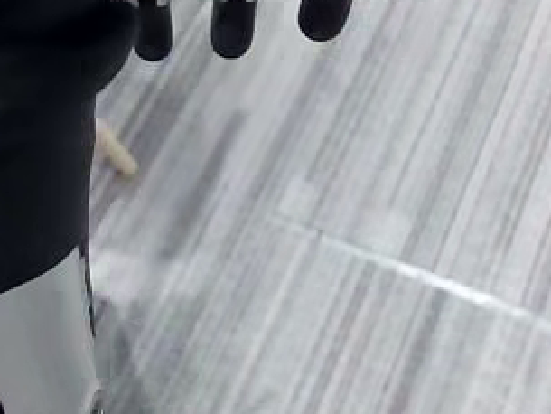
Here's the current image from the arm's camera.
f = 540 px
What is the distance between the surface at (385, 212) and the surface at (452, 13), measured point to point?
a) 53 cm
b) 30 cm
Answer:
b
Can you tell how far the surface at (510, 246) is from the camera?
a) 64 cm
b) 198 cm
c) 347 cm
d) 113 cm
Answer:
a
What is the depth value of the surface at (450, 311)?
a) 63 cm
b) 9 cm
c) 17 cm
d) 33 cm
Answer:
a
